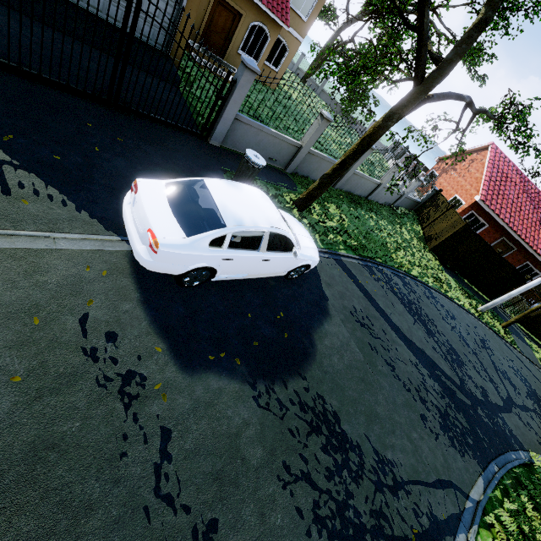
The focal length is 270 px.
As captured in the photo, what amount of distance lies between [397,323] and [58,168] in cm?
947

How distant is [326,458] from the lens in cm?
436

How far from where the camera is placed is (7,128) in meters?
4.56

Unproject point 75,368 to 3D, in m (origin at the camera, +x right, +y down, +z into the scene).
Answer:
(-2.30, 1.16, 3.19)

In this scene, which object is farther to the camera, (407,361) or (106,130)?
(407,361)

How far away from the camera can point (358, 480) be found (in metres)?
4.46

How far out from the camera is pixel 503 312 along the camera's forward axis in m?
19.1

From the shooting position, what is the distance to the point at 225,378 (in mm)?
4195

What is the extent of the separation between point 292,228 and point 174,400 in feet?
14.2

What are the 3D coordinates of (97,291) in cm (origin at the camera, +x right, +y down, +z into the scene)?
(-249, 30, 389)

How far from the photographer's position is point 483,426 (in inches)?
311

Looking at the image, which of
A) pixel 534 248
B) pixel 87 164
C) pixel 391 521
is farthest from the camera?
pixel 534 248

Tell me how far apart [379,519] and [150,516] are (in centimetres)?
358

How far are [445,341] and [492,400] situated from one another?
229cm

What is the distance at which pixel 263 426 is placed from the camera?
4074 millimetres

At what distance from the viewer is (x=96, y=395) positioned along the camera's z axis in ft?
10.3

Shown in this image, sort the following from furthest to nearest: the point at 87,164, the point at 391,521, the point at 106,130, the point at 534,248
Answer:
1. the point at 534,248
2. the point at 106,130
3. the point at 87,164
4. the point at 391,521

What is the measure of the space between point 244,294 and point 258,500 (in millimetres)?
3243

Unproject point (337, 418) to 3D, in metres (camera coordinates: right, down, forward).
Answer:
(1.24, 2.72, 4.99)

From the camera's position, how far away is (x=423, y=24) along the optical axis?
264 inches

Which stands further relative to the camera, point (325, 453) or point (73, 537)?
point (325, 453)

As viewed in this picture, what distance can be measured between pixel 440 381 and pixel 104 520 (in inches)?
342

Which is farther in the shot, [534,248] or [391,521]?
[534,248]
